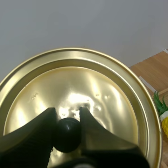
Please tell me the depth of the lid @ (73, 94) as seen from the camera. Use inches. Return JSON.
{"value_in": 5.8}
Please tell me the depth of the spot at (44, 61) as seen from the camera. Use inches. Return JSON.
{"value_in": 5.9}
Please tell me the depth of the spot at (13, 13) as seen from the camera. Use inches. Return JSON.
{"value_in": 9.9}
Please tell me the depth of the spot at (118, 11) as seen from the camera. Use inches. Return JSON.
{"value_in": 13.3}
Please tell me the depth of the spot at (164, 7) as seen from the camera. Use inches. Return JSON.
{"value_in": 15.4}
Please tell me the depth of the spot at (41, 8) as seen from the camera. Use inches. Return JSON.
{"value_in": 10.5}
